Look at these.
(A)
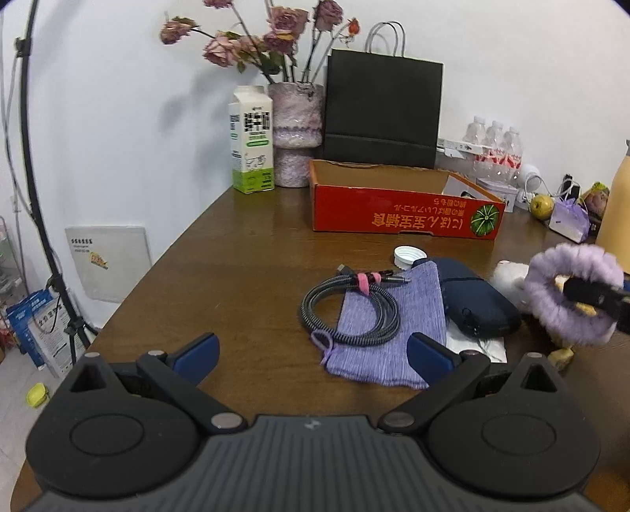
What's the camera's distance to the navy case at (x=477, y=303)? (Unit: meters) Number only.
0.226

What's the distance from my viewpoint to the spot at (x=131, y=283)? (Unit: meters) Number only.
0.932

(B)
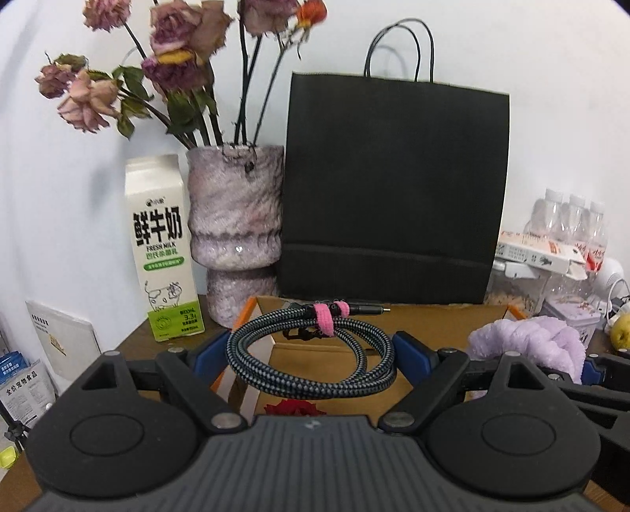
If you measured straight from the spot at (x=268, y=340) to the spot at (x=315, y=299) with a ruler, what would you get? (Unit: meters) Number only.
0.075

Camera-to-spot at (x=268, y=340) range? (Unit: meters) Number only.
0.336

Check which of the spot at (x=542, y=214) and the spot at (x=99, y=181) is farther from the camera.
spot at (x=99, y=181)

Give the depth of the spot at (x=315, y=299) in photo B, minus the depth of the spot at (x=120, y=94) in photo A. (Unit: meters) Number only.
-0.276

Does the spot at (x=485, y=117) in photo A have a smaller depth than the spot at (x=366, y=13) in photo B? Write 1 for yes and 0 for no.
0

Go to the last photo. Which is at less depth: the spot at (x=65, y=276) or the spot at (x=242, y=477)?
spot at (x=242, y=477)

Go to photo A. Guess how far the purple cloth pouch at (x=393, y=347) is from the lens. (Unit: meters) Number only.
0.226

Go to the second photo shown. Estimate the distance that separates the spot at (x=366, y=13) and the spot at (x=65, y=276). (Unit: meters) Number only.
0.873

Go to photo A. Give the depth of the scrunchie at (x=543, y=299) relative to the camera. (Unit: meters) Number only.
0.177

